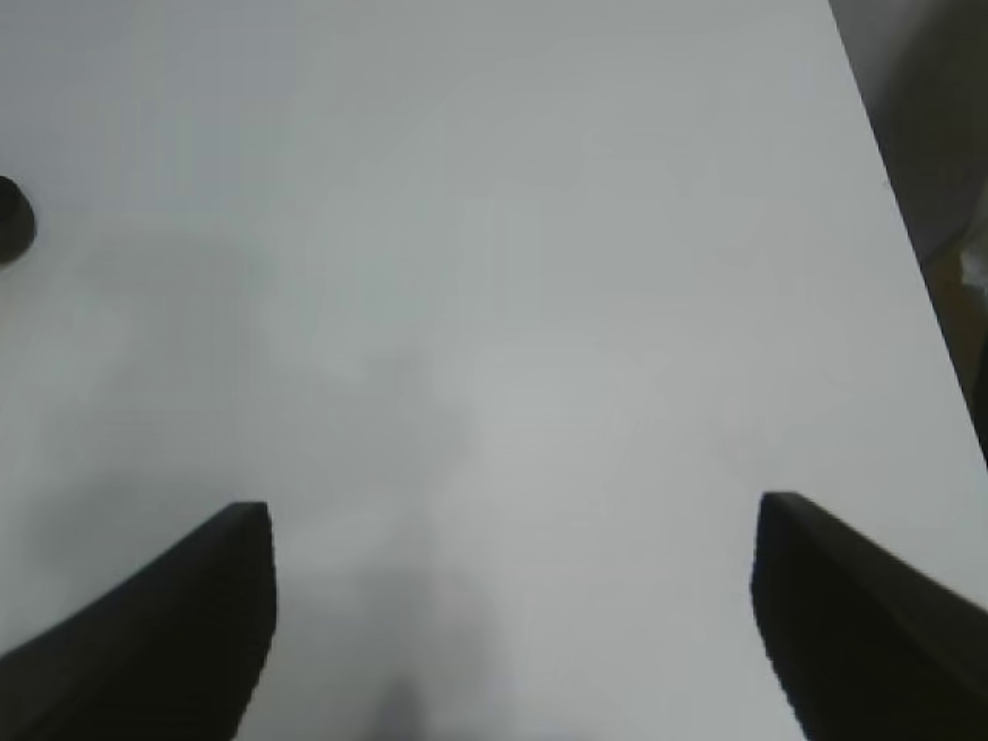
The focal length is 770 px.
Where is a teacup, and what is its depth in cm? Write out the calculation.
Position in the image: (10, 219)
Edge pixels: (18, 187), (18, 258)
Span in the image = 258 - 187 = 71 px
Real span ≈ 3.7 cm
Depth = focal length * real span / span in the image = 770 * 3.7 / 71 = 40.1 cm
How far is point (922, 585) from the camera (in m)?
0.088
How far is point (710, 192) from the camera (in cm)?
44.9
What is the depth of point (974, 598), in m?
0.348
